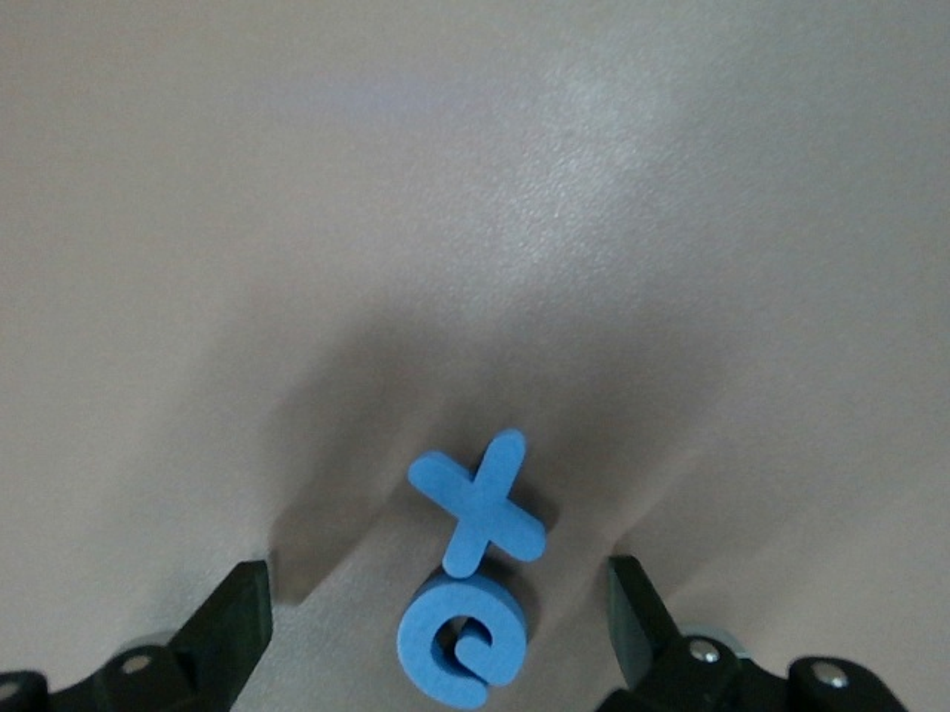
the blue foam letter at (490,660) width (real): 3.3 cm
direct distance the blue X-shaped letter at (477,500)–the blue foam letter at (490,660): 4.1 cm
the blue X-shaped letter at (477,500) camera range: 13.8 cm
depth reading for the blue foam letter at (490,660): 14.2 cm
